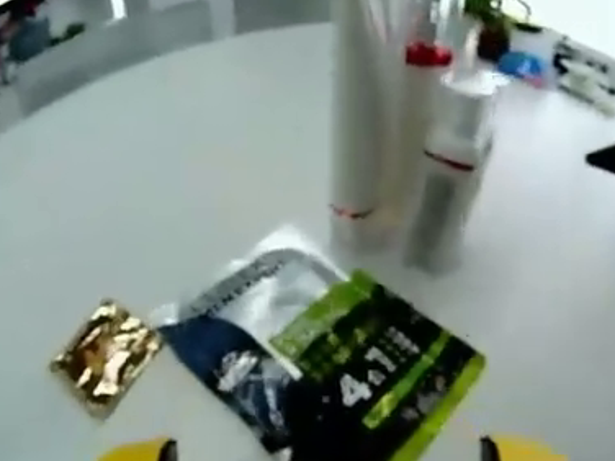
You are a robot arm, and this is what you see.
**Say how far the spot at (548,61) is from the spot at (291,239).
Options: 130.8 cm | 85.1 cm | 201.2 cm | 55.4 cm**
85.1 cm

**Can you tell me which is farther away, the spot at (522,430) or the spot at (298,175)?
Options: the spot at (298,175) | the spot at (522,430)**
the spot at (298,175)

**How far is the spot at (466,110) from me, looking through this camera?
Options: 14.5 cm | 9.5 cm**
14.5 cm

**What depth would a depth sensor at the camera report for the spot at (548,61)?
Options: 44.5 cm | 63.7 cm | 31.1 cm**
63.7 cm

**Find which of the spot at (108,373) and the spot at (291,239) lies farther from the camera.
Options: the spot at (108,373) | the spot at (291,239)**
the spot at (291,239)

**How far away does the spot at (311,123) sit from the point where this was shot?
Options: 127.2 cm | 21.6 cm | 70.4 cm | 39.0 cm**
39.0 cm

